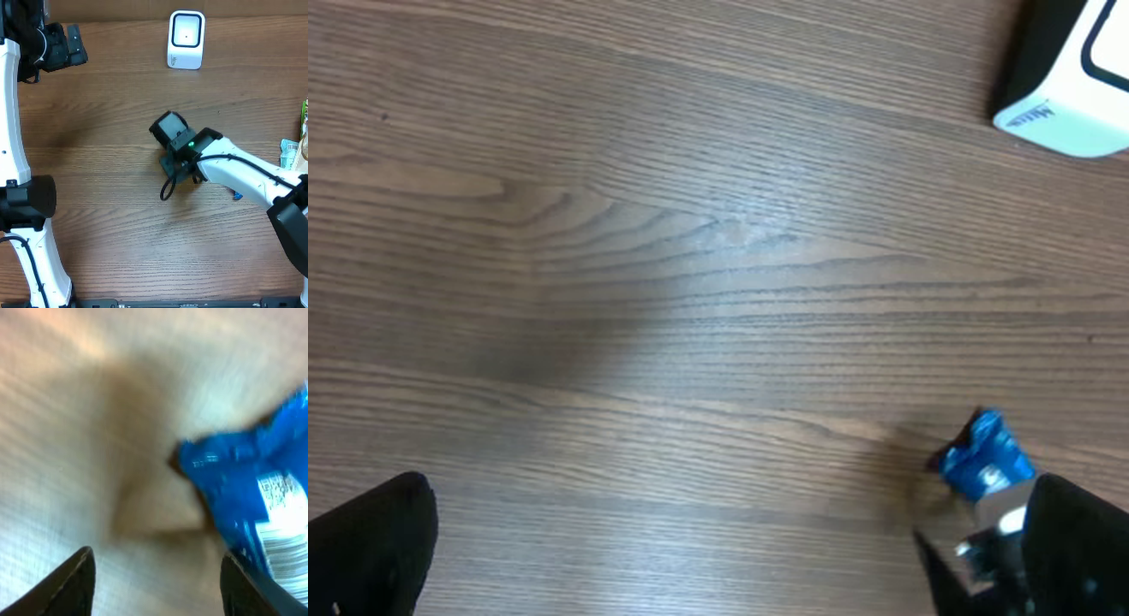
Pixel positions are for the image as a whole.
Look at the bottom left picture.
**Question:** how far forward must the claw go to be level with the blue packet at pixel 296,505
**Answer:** Something like 0.9 cm.

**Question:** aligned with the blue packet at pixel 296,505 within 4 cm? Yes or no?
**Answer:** No

